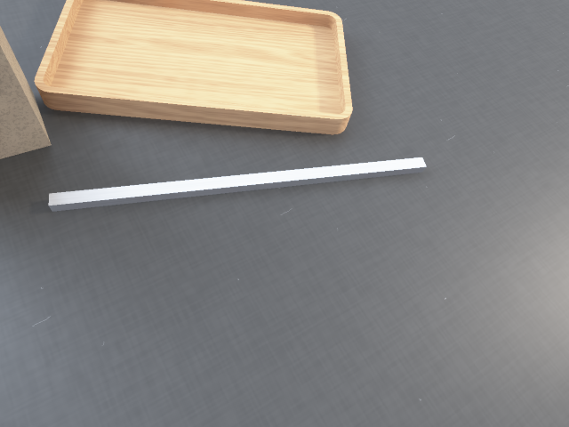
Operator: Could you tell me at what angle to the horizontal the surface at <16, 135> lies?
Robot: 90 deg.
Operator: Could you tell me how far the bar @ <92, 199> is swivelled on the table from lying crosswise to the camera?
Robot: 12 deg.
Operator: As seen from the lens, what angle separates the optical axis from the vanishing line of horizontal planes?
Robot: 59 deg.
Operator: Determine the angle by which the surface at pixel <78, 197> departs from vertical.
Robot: 90 deg.
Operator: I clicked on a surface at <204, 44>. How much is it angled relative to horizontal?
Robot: 0 deg.
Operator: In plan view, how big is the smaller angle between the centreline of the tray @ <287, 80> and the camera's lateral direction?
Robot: 0 deg.
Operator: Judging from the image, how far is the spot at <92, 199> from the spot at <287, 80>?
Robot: 17.8 cm.
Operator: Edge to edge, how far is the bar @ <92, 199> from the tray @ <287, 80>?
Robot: 3.4 cm.
